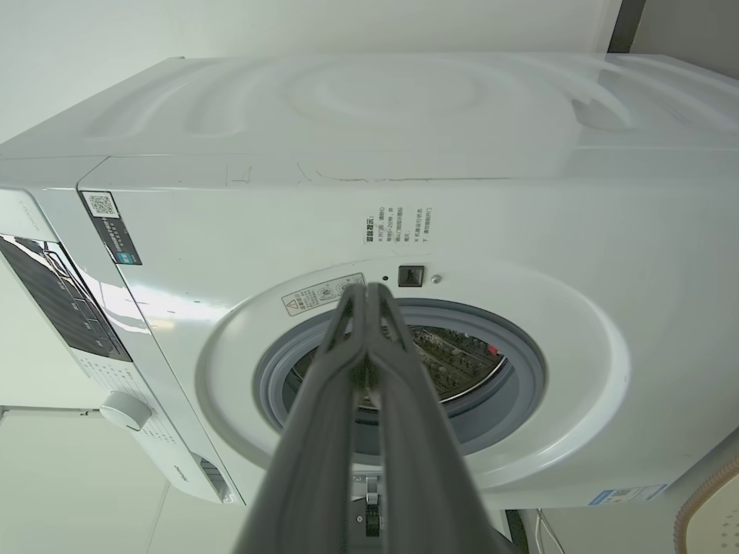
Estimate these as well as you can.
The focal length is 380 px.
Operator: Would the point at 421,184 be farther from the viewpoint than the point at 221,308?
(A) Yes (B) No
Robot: B
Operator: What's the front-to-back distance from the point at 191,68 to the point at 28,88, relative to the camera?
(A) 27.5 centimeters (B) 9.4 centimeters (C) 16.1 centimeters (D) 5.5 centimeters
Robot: C
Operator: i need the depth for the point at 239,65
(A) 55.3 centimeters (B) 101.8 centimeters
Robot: A
